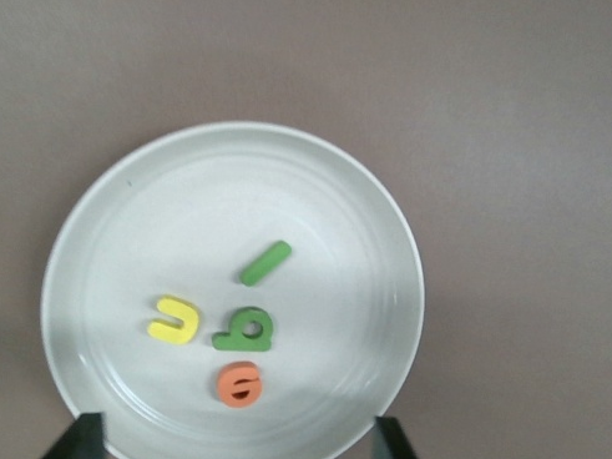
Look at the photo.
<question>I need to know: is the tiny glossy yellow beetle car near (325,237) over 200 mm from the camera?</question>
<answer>I don't see the tiny glossy yellow beetle car anywhere in the frame.</answer>
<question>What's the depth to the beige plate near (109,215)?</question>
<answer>About 237 mm.</answer>
